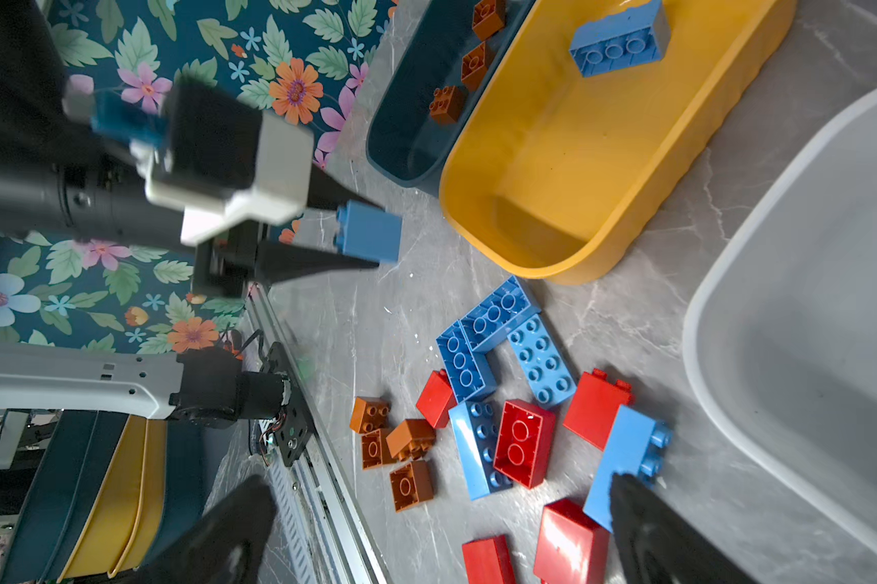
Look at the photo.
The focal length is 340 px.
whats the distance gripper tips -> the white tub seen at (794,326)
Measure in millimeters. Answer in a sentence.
Distance is 211 millimetres.
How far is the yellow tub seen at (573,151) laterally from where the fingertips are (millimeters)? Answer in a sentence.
It comes to 118 millimetres to the right.
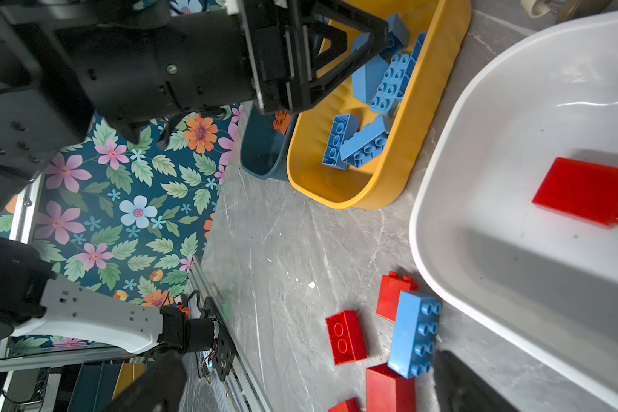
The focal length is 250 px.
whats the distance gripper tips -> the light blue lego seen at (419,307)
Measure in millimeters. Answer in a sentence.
Distance is 153 millimetres.
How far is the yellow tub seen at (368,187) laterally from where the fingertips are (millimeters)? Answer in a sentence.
It comes to 60 millimetres to the right.
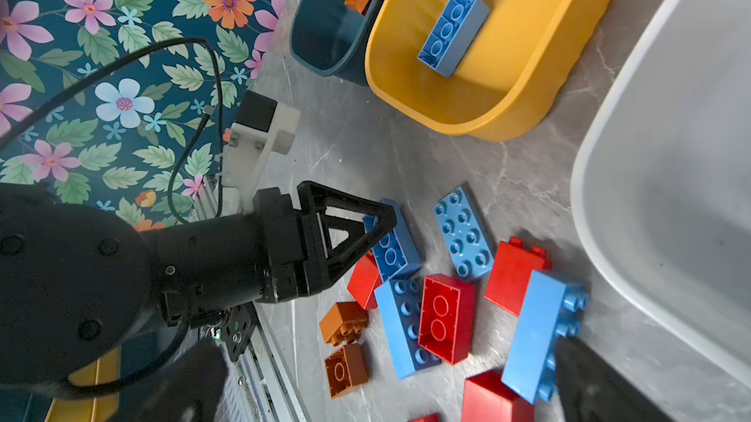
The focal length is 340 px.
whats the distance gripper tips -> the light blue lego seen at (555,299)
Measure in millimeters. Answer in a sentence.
Distance is 133 millimetres.
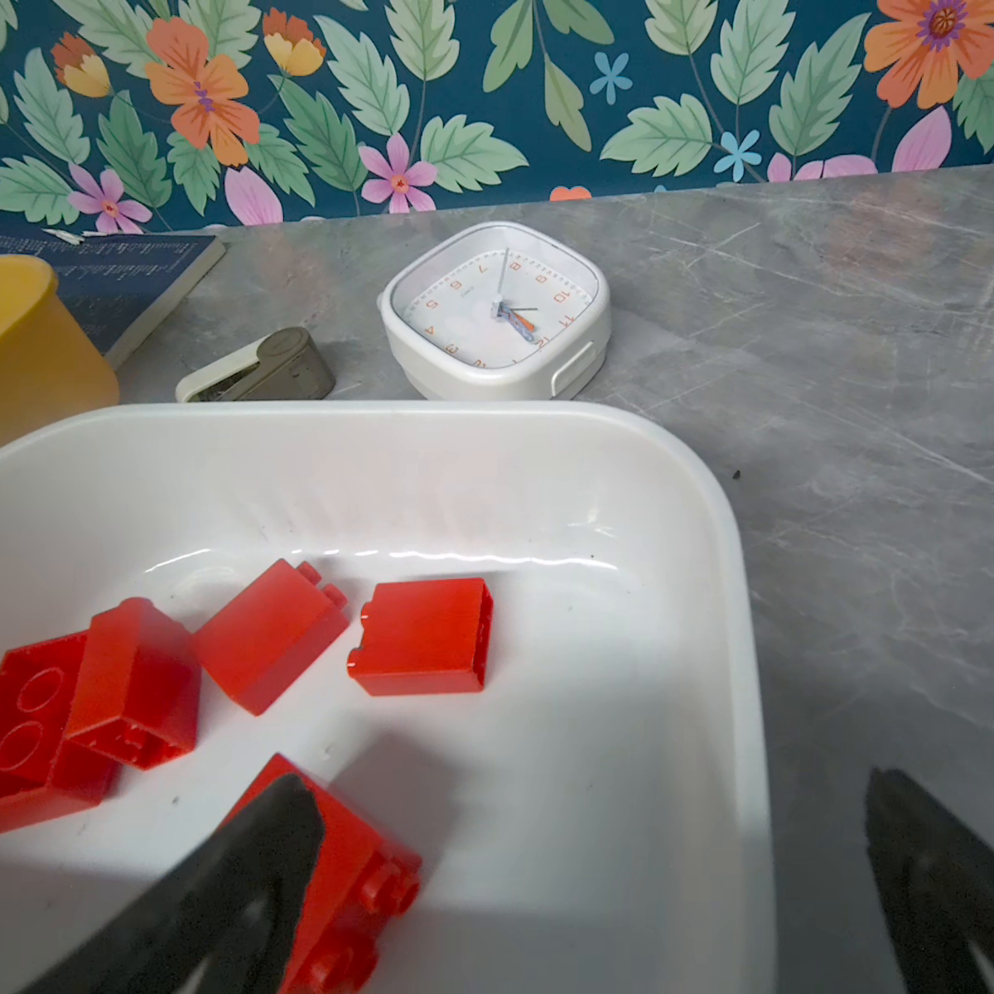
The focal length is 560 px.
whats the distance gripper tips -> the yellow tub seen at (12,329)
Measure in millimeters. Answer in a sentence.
Distance is 291 millimetres.
